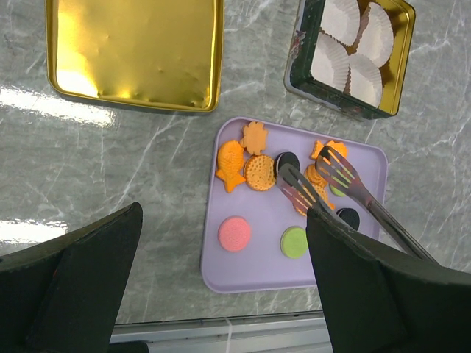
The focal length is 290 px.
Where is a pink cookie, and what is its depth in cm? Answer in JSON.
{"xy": [234, 229], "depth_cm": 36.4}
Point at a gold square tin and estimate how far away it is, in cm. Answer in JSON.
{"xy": [143, 53], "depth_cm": 31.2}
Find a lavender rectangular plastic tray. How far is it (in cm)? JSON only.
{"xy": [259, 268], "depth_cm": 38.9}
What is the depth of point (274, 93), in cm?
38.9
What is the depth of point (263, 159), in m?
0.37
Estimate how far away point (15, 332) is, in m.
0.07
